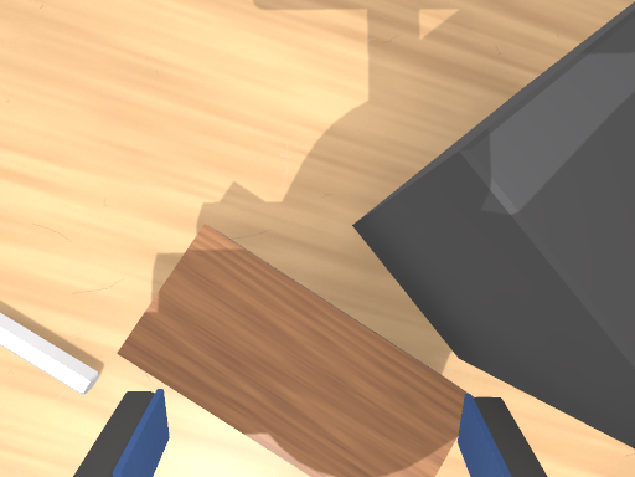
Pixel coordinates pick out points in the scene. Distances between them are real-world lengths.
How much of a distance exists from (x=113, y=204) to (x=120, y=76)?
0.147 ft

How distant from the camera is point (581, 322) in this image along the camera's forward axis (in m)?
0.060

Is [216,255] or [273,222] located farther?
[273,222]

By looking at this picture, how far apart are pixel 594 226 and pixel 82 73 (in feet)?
0.524

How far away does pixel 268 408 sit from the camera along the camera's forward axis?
0.117 meters

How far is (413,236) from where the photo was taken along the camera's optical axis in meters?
0.100

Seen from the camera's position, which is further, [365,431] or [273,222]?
[273,222]

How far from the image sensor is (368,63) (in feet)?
0.516

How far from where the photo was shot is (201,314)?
4.64 inches

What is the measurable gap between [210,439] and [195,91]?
11.9 centimetres

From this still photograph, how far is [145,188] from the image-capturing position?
14.9 centimetres

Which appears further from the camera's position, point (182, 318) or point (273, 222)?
point (273, 222)

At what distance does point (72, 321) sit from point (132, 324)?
0.019 metres

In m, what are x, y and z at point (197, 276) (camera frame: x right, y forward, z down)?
(-0.033, 0.119, 0.010)

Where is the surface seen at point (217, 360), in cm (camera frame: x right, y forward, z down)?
(-2.7, 11.7, 3.3)

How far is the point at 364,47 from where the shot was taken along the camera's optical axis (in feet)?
0.517

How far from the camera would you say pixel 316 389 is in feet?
0.389
